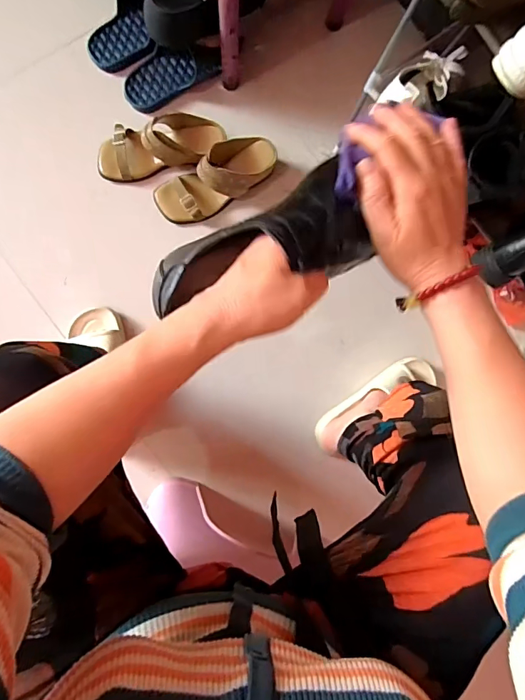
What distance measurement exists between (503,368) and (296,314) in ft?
0.53

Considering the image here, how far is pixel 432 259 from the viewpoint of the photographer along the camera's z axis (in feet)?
1.10

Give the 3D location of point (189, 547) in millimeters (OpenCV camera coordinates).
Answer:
(-99, 269, 581)

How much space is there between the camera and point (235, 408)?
83.0 centimetres

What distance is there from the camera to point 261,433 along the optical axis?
0.83 meters

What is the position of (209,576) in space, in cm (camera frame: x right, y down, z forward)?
(-5.2, 22.3, 42.1)

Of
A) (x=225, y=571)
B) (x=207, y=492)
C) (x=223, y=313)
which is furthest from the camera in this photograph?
(x=207, y=492)

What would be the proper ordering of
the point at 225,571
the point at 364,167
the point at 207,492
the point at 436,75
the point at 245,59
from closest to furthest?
the point at 364,167, the point at 225,571, the point at 436,75, the point at 207,492, the point at 245,59

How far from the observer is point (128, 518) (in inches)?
15.40

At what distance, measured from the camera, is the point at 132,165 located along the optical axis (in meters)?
0.81

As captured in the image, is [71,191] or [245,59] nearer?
[71,191]

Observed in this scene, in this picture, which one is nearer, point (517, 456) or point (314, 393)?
point (517, 456)

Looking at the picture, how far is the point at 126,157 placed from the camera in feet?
2.62

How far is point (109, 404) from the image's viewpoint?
0.897ft

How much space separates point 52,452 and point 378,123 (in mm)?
347

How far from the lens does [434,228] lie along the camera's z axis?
335 mm

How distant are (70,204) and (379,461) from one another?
2.297ft

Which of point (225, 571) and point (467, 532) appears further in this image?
point (225, 571)

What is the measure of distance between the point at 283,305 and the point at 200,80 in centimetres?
74.5

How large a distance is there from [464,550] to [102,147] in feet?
2.78

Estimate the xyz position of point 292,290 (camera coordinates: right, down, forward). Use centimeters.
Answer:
(2.1, -4.2, 29.9)

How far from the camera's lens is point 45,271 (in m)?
0.80

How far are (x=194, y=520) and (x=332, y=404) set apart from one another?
1.105ft
